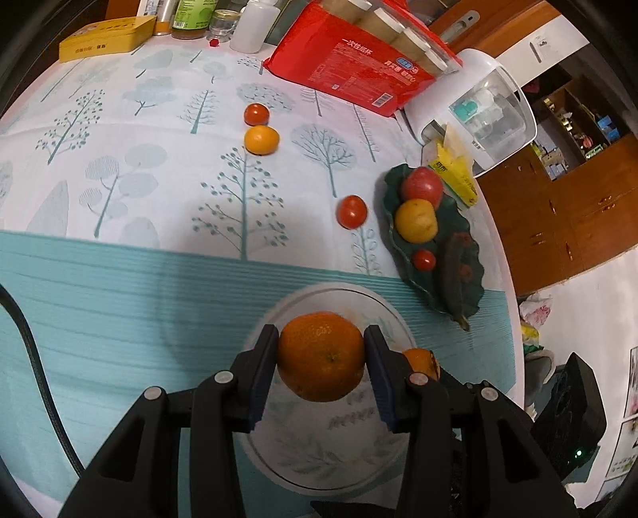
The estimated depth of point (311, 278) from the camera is 21.6 centimetres.
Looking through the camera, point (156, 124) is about 18.0 centimetres away.
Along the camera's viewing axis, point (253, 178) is 21.9 centimetres out.
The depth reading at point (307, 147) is 27.3 centimetres.
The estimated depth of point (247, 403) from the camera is 6.7 centimetres.
